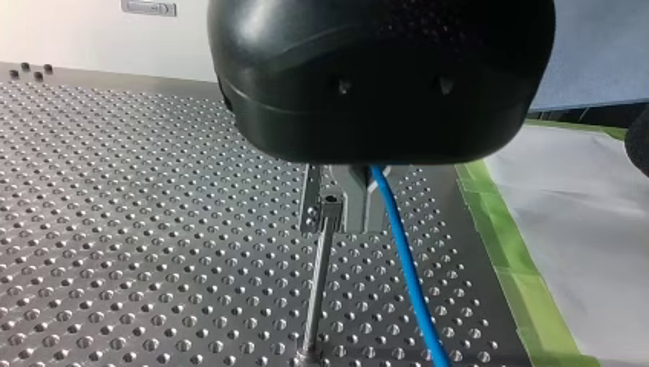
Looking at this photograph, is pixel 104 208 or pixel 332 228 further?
pixel 104 208

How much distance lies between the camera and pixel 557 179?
1.845 ft

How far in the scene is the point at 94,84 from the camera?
61.5 centimetres

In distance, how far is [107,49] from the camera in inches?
40.80

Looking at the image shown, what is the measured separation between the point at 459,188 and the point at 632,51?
533mm

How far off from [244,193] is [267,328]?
0.549 ft

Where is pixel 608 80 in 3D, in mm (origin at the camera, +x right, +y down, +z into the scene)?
(447, -189, 749)

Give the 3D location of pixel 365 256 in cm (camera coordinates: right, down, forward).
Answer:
(3.0, 4.9, 39.1)

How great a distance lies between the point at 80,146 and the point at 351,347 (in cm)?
35.7

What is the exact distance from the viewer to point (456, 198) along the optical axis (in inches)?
19.11

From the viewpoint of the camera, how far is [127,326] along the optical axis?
0.304 metres

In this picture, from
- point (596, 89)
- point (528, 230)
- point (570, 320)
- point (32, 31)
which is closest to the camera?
point (570, 320)

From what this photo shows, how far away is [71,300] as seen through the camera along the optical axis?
316mm

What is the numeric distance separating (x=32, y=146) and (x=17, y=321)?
24.2cm

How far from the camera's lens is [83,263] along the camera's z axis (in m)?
0.346

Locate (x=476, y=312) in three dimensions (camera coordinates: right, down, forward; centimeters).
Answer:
(11.1, 8.7, 35.2)

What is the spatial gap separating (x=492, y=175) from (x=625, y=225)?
0.480ft

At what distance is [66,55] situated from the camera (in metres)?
1.024

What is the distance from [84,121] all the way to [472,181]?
1.445 feet

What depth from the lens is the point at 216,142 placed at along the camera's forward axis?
0.522m

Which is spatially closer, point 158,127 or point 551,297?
point 551,297

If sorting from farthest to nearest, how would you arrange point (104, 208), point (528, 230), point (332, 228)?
point (528, 230), point (104, 208), point (332, 228)
